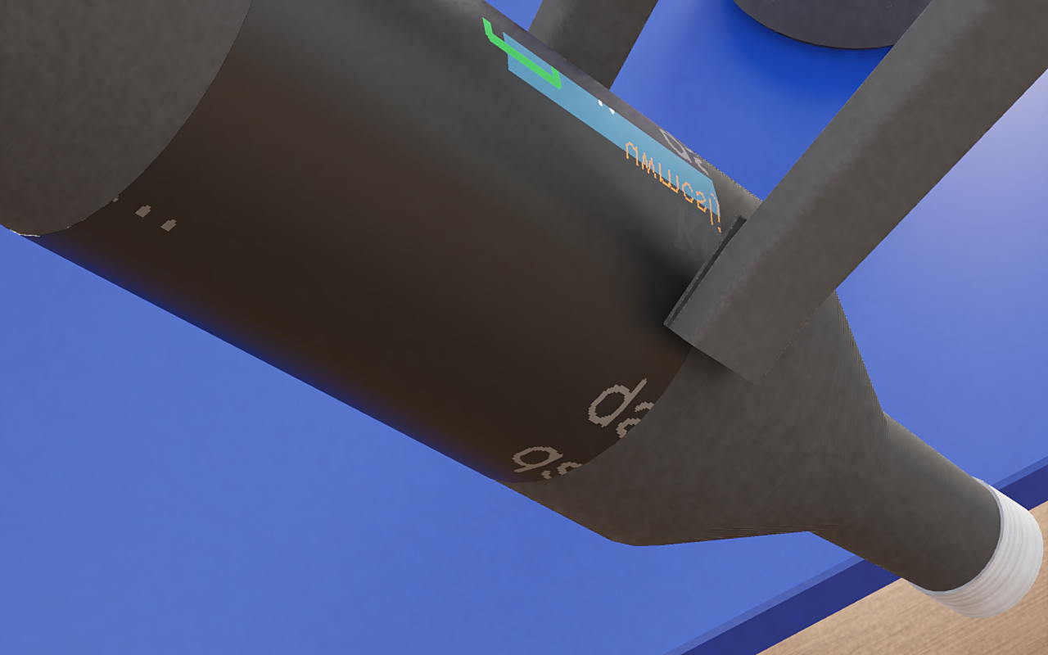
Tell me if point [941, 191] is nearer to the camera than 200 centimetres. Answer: yes
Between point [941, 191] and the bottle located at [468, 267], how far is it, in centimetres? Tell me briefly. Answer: Just about 55.2 centimetres.
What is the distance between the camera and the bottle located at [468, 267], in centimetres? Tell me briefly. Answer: Roughly 34.7 centimetres from the viewpoint.
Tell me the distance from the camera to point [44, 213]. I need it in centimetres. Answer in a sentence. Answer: Point [44, 213] sits about 32.2 centimetres away.
